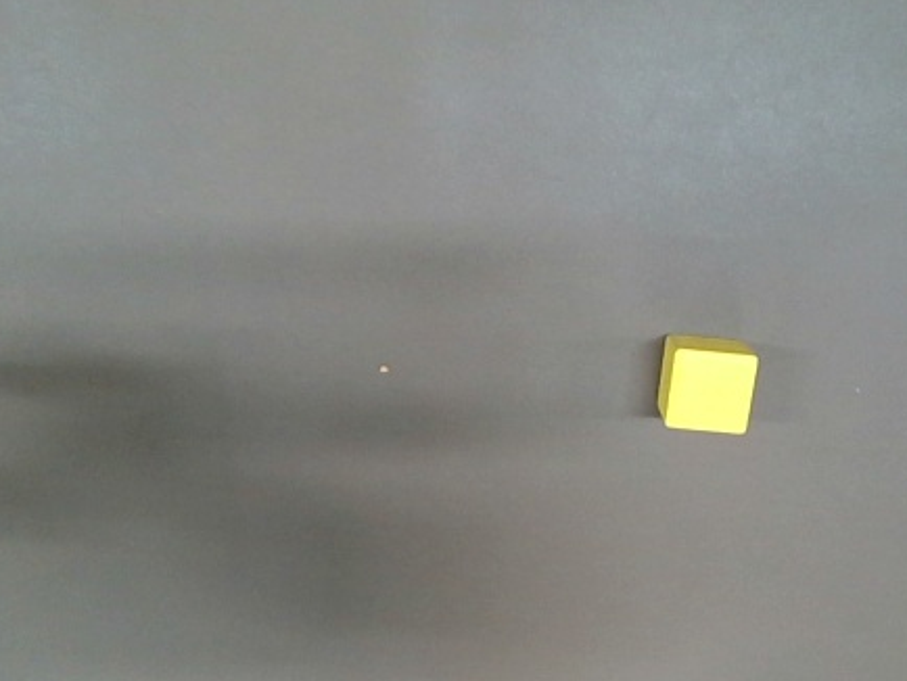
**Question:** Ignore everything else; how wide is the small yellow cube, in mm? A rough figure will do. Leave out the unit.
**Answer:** 54

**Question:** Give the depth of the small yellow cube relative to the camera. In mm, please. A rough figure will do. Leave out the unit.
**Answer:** 478

